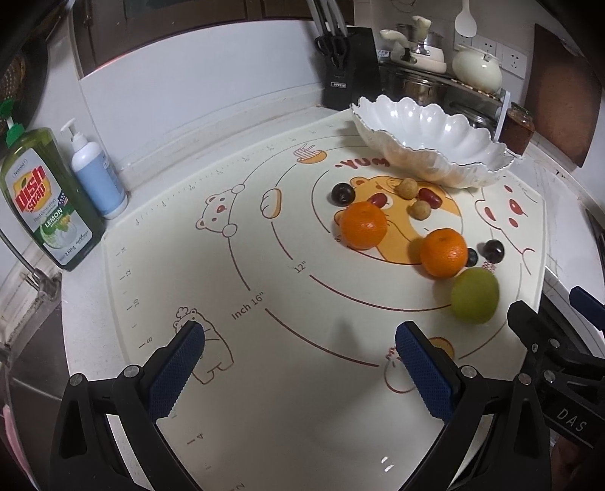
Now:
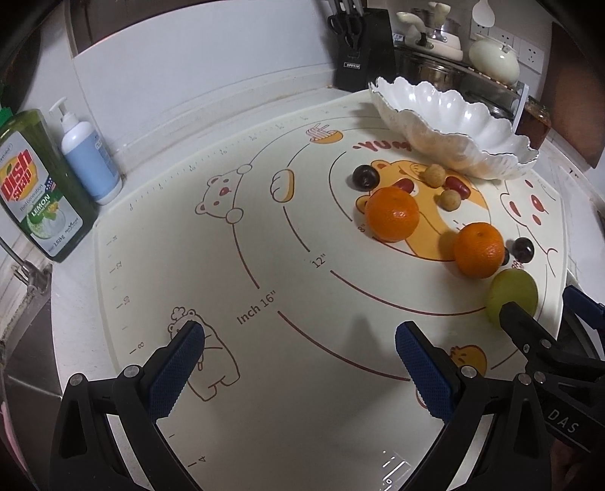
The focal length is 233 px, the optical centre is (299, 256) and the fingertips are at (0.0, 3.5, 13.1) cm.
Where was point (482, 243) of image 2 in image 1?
[444, 246]
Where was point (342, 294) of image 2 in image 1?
[318, 293]
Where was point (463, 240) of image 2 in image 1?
[427, 245]
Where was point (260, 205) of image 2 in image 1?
[251, 220]
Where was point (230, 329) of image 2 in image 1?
[225, 323]
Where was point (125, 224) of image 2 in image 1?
[132, 237]
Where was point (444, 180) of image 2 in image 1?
[417, 192]
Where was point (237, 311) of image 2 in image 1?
[231, 308]
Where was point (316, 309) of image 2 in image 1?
[298, 307]
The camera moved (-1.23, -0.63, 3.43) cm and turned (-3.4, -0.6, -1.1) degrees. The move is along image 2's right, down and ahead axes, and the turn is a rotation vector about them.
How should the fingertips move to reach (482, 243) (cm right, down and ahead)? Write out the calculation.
Same point in image 1: (444, 246)
Lens distortion: too large to triangulate
Depth by eye: about 13.7 cm
Right of the camera: about 14.0 cm
Down from the camera: about -1.0 cm
From the fingertips = (right, down, depth) - fingertips = (14.0, -1.0, 13.7) - (0.0, 3.5, 13.1) = (14.0, -4.5, 0.6) cm
If I closed now, would that point be between the fingertips? no
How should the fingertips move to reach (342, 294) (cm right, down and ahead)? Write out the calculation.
Same point in image 1: (318, 293)
Lens distortion: small
Without the rotation = (318, 293) rotated by (3.4, 0.6, 1.1) degrees = (320, 279)
Disparity in x = 320 - 342 = -22 px
Pixels from centre = 320 - 299 = 21 px
Depth = (focal length * move right - pixels from centre * move ahead) / disparity = (233 * (-1.23) - 21 * 3.43) / (-22) = (-286.59 - 72.03) / (-22) = -358.62 / (-22) = 16.3 cm
Right of the camera = (x - centre x) * depth / focal length = (342 - 299) * 16.3 / 233 = 3.0 cm
Down from the camera = (y - centre y) * depth / focal length = (294 - 256) * 16.3 / 233 = 2.7 cm
From the fingertips = (right, down, depth) - fingertips = (3.0, 2.7, 16.3) - (0.0, 3.5, 13.1) = (3.0, -0.8, 3.2) cm
If I closed now, would that point be between the fingertips? no
